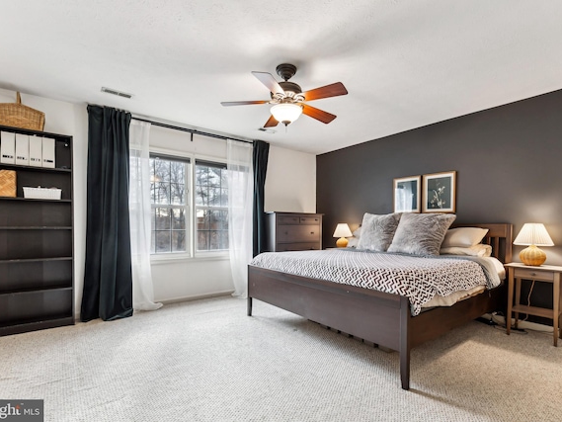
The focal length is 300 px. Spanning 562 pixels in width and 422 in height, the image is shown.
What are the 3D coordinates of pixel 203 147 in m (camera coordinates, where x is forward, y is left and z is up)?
(4.45, 1.12, 0.92)

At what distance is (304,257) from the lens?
118 inches

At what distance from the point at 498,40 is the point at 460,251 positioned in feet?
6.47

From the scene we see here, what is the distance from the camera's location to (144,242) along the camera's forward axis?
3.80 meters

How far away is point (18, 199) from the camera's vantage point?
9.99ft

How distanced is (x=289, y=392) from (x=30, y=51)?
3192 millimetres

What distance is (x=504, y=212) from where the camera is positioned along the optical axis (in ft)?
10.7

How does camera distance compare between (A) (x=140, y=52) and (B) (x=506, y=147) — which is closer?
(A) (x=140, y=52)

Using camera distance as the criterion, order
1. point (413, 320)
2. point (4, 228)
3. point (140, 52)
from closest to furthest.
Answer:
point (413, 320) → point (140, 52) → point (4, 228)

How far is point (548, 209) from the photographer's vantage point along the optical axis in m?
2.95

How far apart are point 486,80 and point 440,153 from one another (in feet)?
4.03

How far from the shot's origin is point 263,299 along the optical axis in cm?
338

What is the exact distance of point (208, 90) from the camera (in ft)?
10.0

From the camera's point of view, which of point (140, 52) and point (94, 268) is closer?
point (140, 52)

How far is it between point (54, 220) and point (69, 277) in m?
0.64

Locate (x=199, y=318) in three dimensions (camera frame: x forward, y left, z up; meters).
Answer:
(3.44, 0.92, -1.22)

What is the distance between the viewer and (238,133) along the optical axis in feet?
14.8

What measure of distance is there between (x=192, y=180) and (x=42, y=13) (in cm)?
251

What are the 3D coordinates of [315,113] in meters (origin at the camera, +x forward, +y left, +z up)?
(2.76, -0.32, 0.90)

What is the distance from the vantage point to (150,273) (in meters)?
3.86

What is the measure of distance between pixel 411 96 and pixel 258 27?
183 cm

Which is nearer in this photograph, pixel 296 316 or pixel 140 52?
pixel 140 52

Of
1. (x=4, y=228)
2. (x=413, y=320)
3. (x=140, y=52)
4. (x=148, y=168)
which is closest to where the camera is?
(x=413, y=320)
